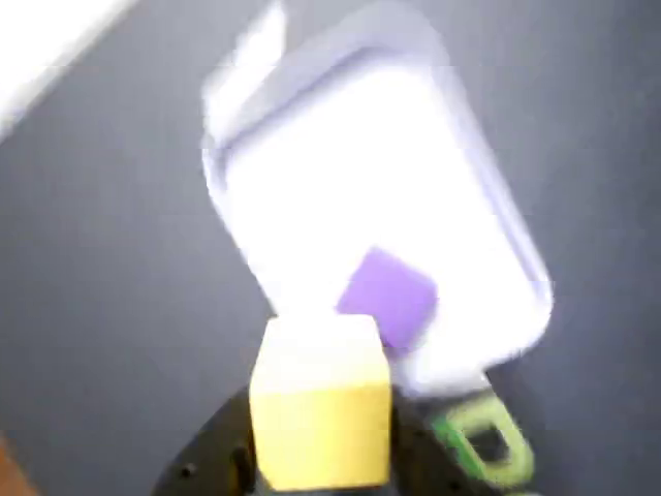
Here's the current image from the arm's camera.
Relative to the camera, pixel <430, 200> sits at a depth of 14.0 centimetres.
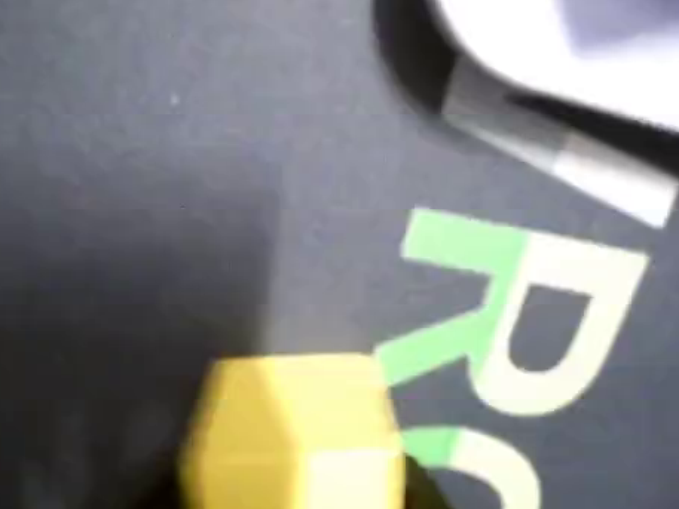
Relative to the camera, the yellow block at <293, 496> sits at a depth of 6.3 centimetres.
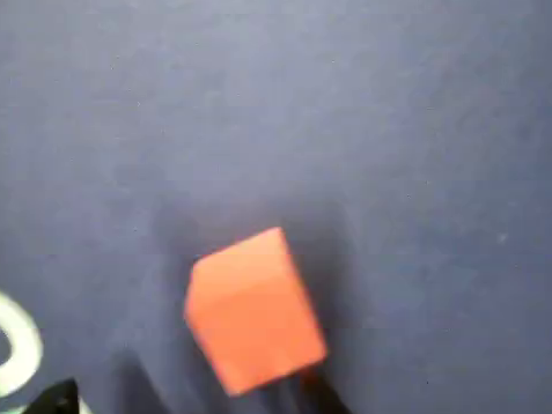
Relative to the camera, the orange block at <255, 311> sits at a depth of 7.7 centimetres.
